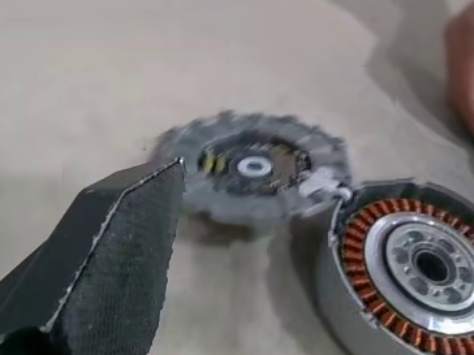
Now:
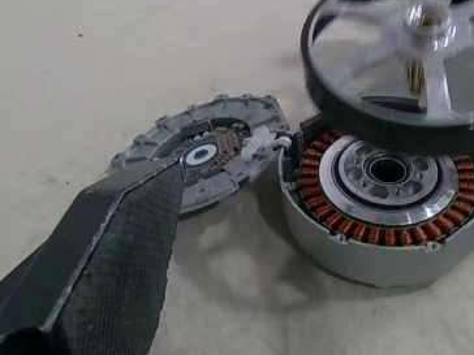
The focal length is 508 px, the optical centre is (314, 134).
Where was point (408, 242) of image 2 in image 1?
[431, 350]
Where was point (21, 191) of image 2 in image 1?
[67, 125]
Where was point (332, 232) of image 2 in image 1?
[364, 307]
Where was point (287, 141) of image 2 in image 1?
[347, 194]
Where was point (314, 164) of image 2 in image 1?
[363, 228]
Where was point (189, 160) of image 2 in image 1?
[241, 168]
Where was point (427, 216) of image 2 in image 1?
[457, 331]
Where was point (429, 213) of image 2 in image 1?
[459, 329]
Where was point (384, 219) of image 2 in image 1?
[415, 315]
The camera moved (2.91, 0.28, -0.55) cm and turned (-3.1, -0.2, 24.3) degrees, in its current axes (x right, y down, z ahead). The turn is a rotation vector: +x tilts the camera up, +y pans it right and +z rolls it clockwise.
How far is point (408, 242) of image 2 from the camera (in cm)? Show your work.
In image 1: (431, 350)
Lens distortion: small
With the camera's turn undone = (431, 350) rotated by (3.1, 0.2, -24.3) degrees = (502, 253)
Parallax in x = 502 - 408 = 94 px
Pixels from centre = 502 - 314 = 188 px
Depth = (focal length * move right - pixels from centre * move ahead) / parallax = (508 * 2.91 - 188 * (-0.55)) / 94 = (1478.28 - (-103.4)) / 94 = 1581.68 / 94 = 16.8 cm
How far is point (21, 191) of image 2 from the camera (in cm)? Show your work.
In image 1: (67, 125)
Lens distortion: too large to triangulate
Depth by eye: about 21.4 cm
